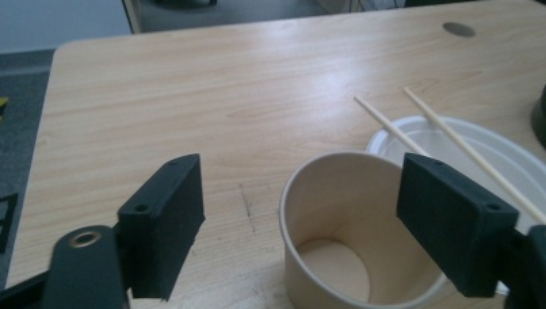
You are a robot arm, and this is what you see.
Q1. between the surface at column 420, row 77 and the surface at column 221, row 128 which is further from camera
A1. The surface at column 420, row 77.

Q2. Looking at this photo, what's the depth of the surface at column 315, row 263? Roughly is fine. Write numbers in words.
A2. Nineteen centimetres.

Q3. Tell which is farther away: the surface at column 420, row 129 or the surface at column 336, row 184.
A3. The surface at column 420, row 129.

